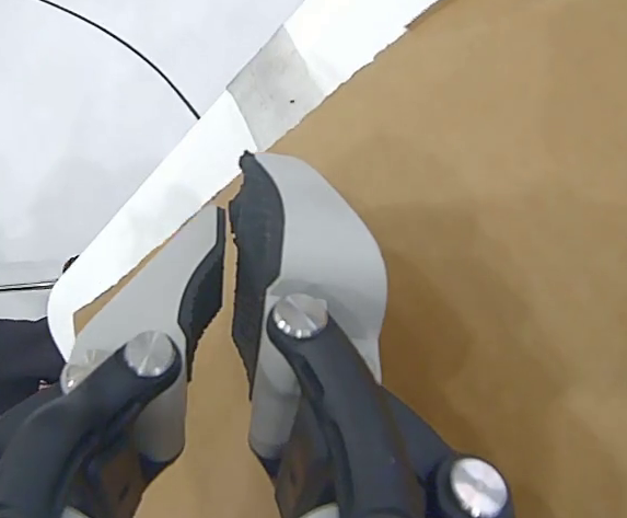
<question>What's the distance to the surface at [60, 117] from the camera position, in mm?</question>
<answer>1100 mm</answer>
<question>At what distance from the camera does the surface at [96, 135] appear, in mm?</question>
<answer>1067 mm</answer>
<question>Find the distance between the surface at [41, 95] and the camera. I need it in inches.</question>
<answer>44.1 in</answer>
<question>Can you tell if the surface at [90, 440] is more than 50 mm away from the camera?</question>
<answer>Yes</answer>
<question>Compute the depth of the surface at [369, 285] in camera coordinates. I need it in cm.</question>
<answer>9.5 cm</answer>
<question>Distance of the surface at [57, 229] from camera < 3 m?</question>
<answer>Yes</answer>
